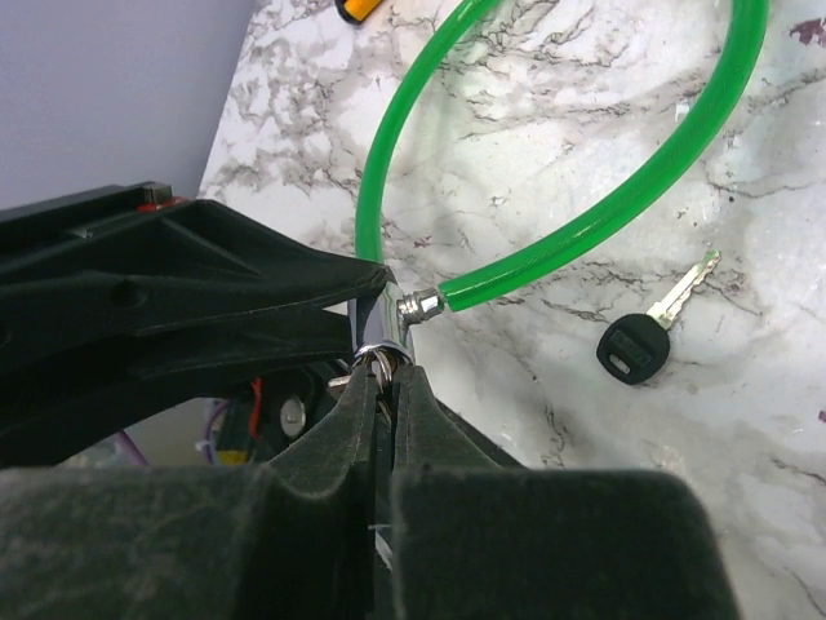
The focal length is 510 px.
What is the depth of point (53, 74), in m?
0.493
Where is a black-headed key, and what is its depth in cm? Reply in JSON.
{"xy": [635, 348], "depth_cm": 20.9}
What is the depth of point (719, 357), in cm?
19.3
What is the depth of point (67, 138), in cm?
52.0
